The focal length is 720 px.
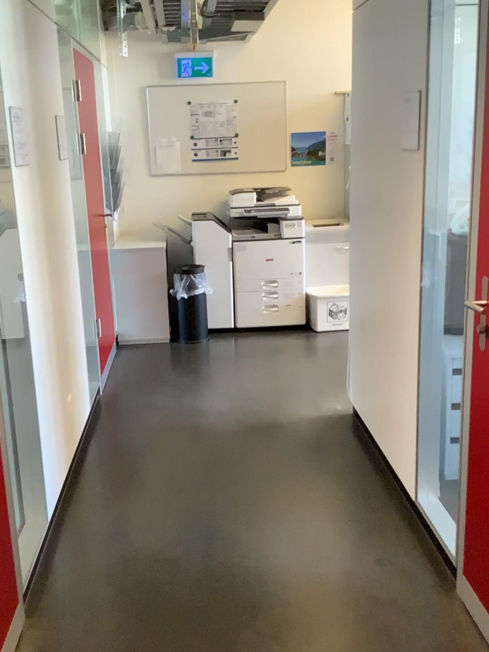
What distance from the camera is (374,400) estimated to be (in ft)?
11.7

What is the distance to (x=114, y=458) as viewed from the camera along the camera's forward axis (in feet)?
12.0

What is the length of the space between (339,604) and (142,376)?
2.69 meters

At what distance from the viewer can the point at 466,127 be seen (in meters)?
2.50

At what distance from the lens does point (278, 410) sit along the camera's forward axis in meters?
4.26

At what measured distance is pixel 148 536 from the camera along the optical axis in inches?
116

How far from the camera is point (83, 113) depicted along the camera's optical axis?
426 centimetres

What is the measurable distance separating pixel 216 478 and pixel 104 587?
932mm

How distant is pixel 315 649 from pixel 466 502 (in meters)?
0.65

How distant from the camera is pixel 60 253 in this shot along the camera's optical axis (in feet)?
11.0

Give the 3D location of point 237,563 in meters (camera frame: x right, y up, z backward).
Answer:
(-0.03, -0.90, -2.75)

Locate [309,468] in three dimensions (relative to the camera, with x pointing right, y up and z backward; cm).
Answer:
(31, -69, -352)

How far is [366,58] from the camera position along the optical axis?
3.11 metres

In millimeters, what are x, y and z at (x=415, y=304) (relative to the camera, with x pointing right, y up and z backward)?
(690, 87, -2959)

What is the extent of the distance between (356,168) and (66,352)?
1.61 m

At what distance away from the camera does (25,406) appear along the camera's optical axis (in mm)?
2676

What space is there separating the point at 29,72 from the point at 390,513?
233 centimetres
